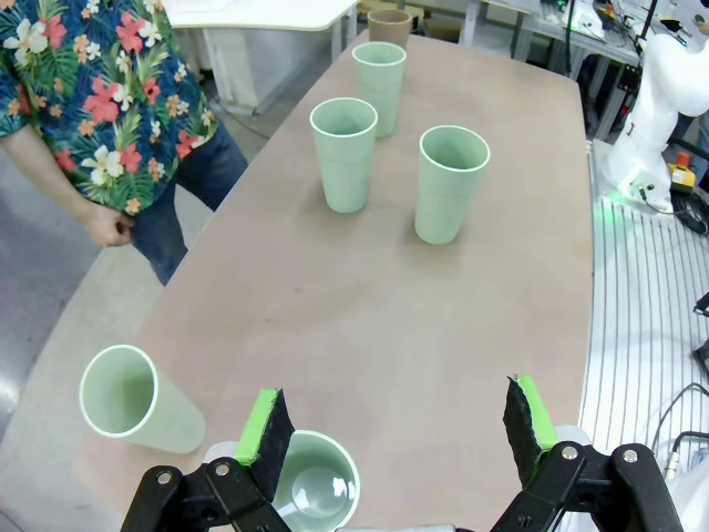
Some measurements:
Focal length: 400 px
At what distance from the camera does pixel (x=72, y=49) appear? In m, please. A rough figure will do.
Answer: 0.46 meters
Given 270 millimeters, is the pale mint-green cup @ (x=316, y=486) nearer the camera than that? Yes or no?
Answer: no
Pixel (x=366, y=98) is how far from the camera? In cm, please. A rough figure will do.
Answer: 65 centimeters
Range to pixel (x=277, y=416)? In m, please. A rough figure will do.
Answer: 0.12 meters
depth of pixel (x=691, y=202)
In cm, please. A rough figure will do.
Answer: 83 centimeters
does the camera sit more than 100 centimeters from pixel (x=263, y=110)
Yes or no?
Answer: yes
